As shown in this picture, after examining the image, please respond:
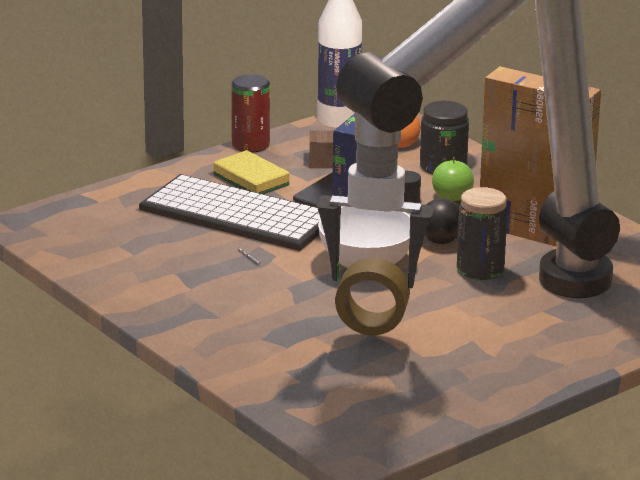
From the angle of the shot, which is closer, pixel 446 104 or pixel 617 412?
pixel 446 104

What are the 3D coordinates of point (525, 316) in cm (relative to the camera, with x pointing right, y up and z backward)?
(31.0, -11.5, -352.4)

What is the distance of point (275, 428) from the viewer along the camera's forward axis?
10.596 ft

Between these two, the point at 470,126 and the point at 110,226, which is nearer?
the point at 110,226

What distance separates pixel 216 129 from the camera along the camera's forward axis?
598.9 centimetres

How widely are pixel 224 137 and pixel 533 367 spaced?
2.654 metres

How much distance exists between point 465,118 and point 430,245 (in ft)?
0.987

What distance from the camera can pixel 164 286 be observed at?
3.595m

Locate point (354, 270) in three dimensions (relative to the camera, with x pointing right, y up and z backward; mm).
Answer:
(50, -44, -3402)

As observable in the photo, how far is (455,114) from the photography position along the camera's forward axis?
12.868ft

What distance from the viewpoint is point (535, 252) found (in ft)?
12.178

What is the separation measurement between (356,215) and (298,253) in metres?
0.111

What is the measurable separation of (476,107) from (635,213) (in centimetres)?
70.6

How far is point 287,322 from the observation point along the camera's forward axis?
11.478ft

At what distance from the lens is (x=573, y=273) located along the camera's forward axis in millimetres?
3575

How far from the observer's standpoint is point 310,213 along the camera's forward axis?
378.8 cm

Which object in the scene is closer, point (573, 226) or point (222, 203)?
point (573, 226)
